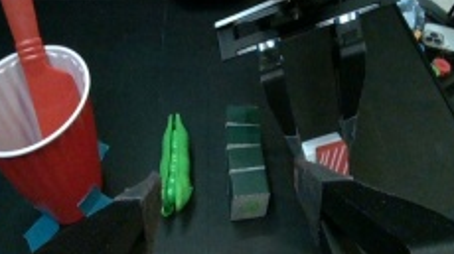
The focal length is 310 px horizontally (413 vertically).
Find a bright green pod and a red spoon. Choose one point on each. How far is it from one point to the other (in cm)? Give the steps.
Bright green pod: pixel (176, 168), depth ≈ 32.1 cm
Red spoon: pixel (16, 6), depth ≈ 26.5 cm
Gap across the image ≈ 17.1 cm
Depth gap = 32.1 - 26.5 = 5.6 cm
Total distance = √(gap across the image² + depth gap²) = √(17.1² + 5.6²) = 18.0 cm
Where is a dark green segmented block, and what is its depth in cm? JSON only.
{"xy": [245, 168], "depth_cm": 31.2}
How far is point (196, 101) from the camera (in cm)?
40.2
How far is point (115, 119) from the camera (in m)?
0.387
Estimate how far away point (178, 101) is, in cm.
40.2
